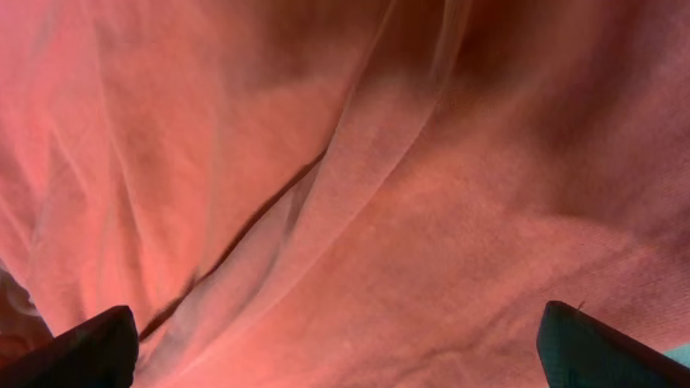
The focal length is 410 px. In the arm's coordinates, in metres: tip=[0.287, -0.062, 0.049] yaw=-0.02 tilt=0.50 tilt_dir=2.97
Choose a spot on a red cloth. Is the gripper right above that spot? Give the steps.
Red cloth: pixel (510, 92)
Going straight down, the gripper lands at: (416, 234)
Error right in the image ~ 0.024 m
Error up in the image ~ 0.050 m
Image right, in the arm's axes = (cos(yaw), sin(yaw)) = (cos(-0.02), sin(-0.02)) = (1.000, -0.020)
Image up, in the arm's axes = (-sin(yaw), cos(yaw)) = (0.020, 1.000)
Move = error right * image right + error up * image up = 0.024 * (1.000, -0.020) + 0.050 * (0.020, 1.000) = (0.025, 0.050) m
New position = tip + move = (0.287, -0.062) + (0.025, 0.050) = (0.312, -0.012) m
Distance to move = sqrt(0.025**2 + 0.050**2) = 0.056 m
Lined up (within 0.02 m)? 0.056 >= 0.02, so no
